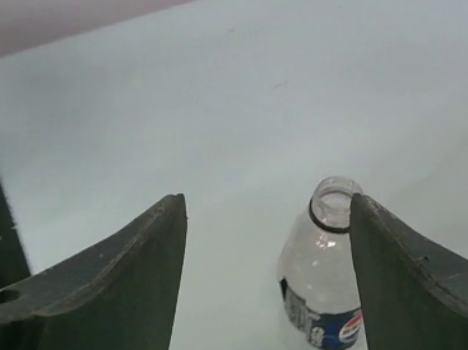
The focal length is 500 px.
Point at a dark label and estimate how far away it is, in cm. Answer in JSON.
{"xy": [330, 331], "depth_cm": 30.0}
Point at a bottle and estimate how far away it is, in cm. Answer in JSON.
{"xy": [316, 271], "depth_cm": 27.9}
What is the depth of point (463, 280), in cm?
8.4
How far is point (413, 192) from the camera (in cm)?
46.4
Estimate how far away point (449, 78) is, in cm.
59.8
